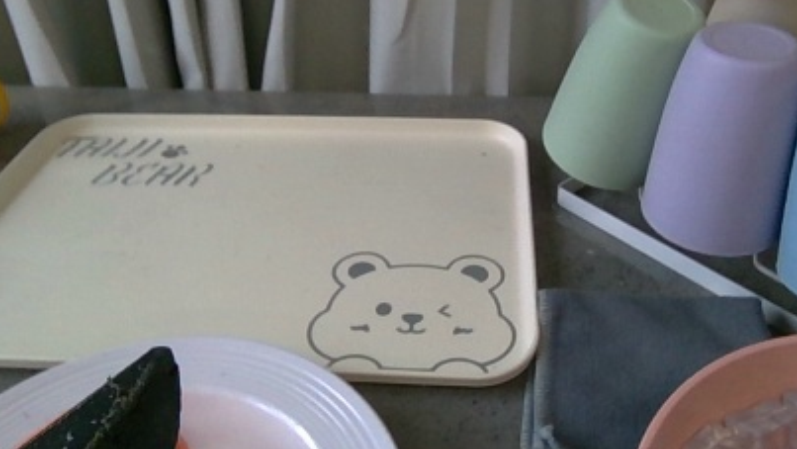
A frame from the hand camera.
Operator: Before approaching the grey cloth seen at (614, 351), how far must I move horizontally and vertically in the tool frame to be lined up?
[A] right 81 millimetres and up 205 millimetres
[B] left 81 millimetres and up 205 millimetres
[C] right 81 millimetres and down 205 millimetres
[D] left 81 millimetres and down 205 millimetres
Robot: C
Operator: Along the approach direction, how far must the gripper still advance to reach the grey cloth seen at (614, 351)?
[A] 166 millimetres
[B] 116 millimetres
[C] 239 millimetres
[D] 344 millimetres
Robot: C
